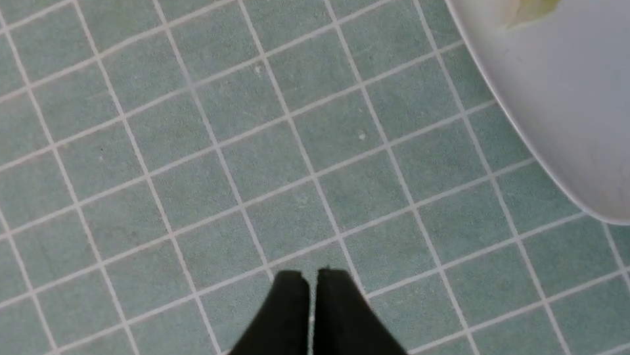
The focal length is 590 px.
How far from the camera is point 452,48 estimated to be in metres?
0.35

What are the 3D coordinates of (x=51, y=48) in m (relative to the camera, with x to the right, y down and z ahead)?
(-0.162, -0.079, 0.360)

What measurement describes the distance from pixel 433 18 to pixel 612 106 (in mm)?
111

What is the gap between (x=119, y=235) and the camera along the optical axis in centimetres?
35.9

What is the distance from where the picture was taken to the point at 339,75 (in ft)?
1.15

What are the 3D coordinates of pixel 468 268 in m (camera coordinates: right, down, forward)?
(0.089, 0.053, 0.349)

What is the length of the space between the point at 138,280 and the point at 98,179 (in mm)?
66

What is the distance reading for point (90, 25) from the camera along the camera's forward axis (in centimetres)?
35.8

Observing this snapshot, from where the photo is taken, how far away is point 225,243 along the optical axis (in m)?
0.36

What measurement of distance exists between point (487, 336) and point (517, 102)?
0.14m

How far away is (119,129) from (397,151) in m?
0.17

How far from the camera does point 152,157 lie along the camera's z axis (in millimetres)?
357

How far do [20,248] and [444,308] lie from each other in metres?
0.26

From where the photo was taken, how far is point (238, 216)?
0.35 meters

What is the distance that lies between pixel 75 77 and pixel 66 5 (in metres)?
0.04

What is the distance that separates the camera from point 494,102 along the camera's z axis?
0.35m

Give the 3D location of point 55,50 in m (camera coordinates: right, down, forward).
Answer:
(-0.159, -0.078, 0.360)

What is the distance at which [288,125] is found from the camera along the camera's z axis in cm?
35.3
